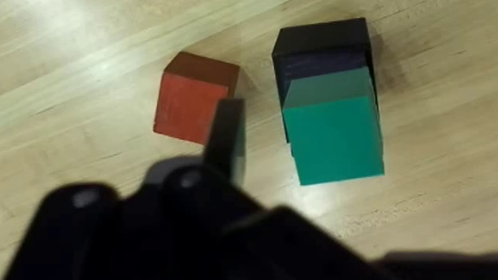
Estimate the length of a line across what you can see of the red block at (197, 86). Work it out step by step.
Real span ≈ 6.6 cm
Endpoints: (184, 139), (205, 57)
Apparent span = √((205 − 184)² + (139 − 57)²) = 85 px
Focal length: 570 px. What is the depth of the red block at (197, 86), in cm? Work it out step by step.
Depth = focal length × real span / apparent span = 570 × 6.6 / 85 = 44.3 cm
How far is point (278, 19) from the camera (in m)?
0.444
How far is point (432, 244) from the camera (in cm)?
49.6
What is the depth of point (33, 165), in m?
0.505
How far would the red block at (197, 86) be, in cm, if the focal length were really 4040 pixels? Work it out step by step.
Depth = focal length × real span / apparent span = 4040 × 6.6 / 85 = 313.7 cm
